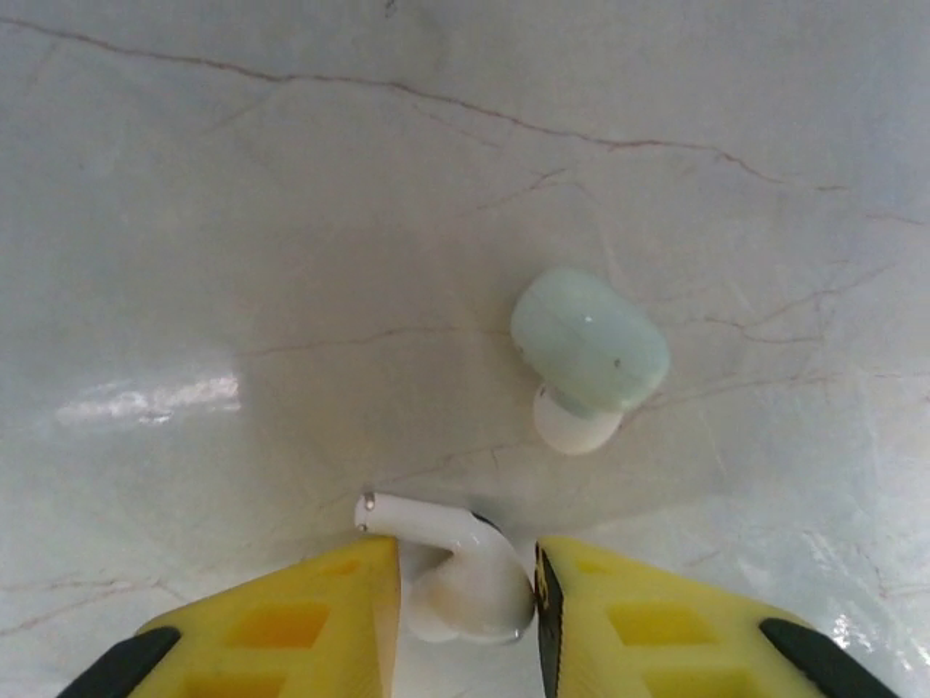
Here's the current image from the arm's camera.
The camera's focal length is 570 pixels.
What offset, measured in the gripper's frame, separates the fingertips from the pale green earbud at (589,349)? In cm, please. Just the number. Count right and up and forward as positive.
(1.5, 4.0, -0.2)
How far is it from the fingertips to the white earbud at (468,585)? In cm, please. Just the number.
0.3
